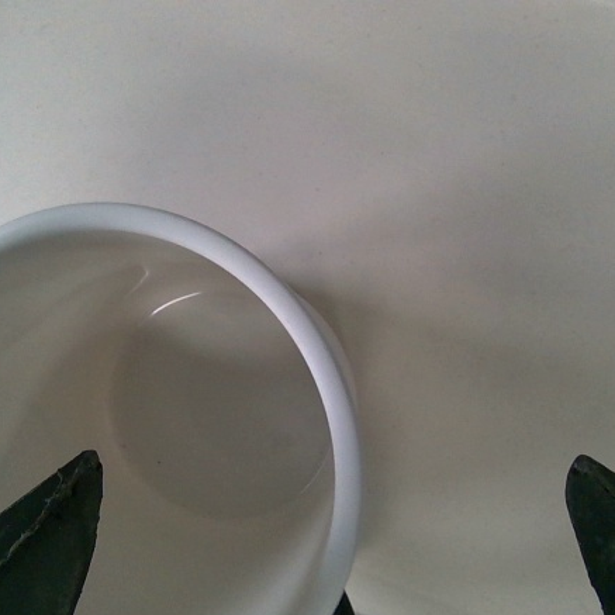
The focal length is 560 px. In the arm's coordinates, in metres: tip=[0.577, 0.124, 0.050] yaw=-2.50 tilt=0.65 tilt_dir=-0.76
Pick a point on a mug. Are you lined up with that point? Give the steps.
Mug: at (180, 315)
Going straight down, the gripper lands at: (332, 469)
Offset right in the image ≈ -0.053 m
Offset up in the image ≈ 0.041 m
Image right, in the arm's axes = (cos(yaw), sin(yaw)) = (cos(-2.50), sin(-2.50)) = (-0.801, -0.598)
Image up, in the arm's axes = (-sin(yaw), cos(yaw)) = (0.598, -0.801)
Move = offset right * image right + offset up * image up = -0.053 * (-0.801, -0.598) + 0.041 * (0.598, -0.801) = (0.067, -0.001) m
Goal = tip + move = (0.577, 0.124) + (0.067, -0.001) = (0.644, 0.123) m
Length of the move = sqrt(0.067^2 + (-0.001)^2) = 0.067 m
Lined up (within 0.02 m)? 0.067 >= 0.02, so no
